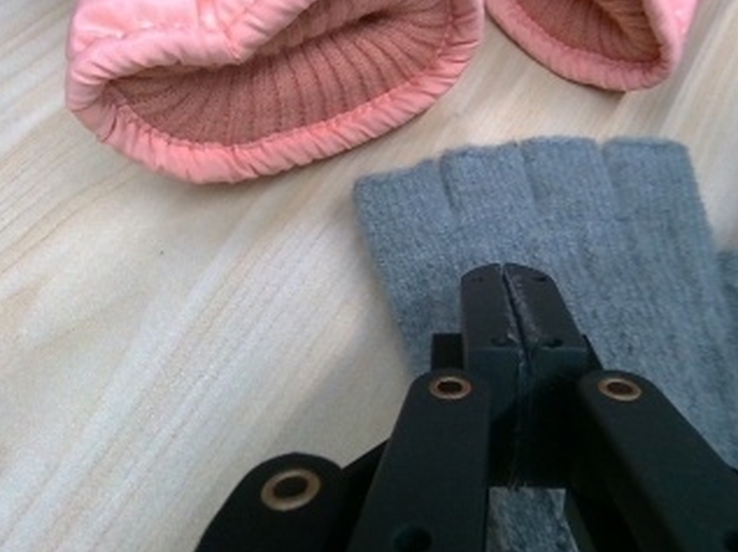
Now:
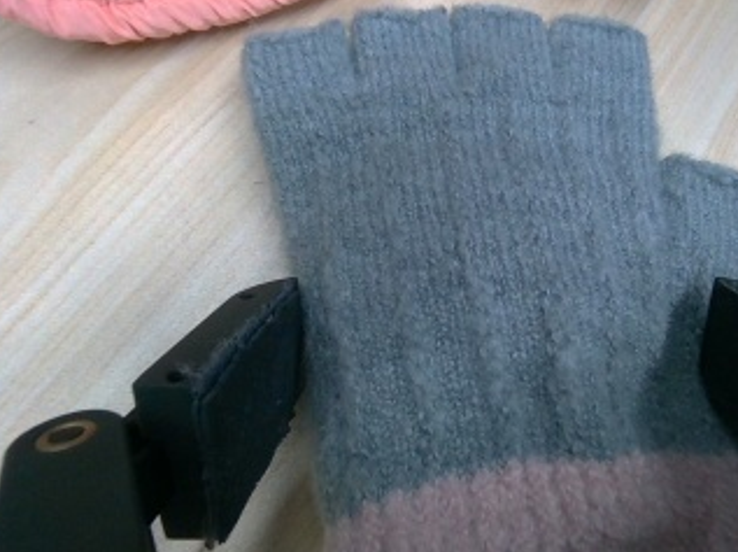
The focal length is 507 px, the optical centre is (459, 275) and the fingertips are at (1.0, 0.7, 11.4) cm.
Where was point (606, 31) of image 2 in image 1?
[652, 148]
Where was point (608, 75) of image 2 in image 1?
[661, 188]
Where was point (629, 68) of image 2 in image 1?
[678, 179]
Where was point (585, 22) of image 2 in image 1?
[633, 142]
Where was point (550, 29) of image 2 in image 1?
[604, 151]
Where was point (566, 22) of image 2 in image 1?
[617, 144]
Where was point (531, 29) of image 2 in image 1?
[590, 154]
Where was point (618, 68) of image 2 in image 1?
[668, 180]
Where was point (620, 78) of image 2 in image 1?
[671, 188]
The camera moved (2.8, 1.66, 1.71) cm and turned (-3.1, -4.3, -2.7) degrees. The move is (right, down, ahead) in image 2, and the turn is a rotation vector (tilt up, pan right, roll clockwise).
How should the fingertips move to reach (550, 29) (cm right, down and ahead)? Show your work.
Match in image 1: (604, 151)
Lens distortion: small
Corrected for the turn = (604, 151) rotated by (3.1, 4.3, 2.7) degrees = (655, 126)
Disparity in x = 655 - 550 = 105 px
Pixels from centre = 655 - 459 = 196 px
Depth = (focal length * move right - pixels from centre * move ahead) / disparity = (507 * 2.8 - 196 * 1.71) / 105 = (1419.6 - 335.16) / 105 = 1084.44 / 105 = 10.3 cm
Right of the camera = (x - centre x) * depth / focal length = (550 - 459) * 10.3 / 507 = 1.8 cm
Down from the camera = (y - centre y) * depth / focal length = (29 - 275) * 10.3 / 507 = -5.0 cm
Offset = (right, down, depth) - fingertips = (1.8, -5.0, 10.3) - (1.0, 0.7, 11.4) = (0.8, -5.7, -1.1) cm
Between the fingers? no
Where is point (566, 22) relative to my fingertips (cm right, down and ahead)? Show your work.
Match in image 1: (617, 144)
Lens distortion: small
Corrected for the turn = (617, 144) rotated by (3.1, 4.3, 2.7) degrees = (670, 119)
Disparity in x = 670 - 566 = 104 px
Pixels from centre = 670 - 459 = 211 px
Depth = (focal length * move right - pixels from centre * move ahead) / disparity = (507 * 2.8 - 211 * 1.71) / 104 = (1419.6 - 360.81) / 104 = 1058.79 / 104 = 10.2 cm
Right of the camera = (x - centre x) * depth / focal length = (566 - 459) * 10.2 / 507 = 2.2 cm
Down from the camera = (y - centre y) * depth / focal length = (22 - 275) * 10.2 / 507 = -5.1 cm
Offset = (right, down, depth) - fingertips = (2.2, -5.1, 10.2) - (1.0, 0.7, 11.4) = (1.2, -5.8, -1.2) cm
Between the fingers? no
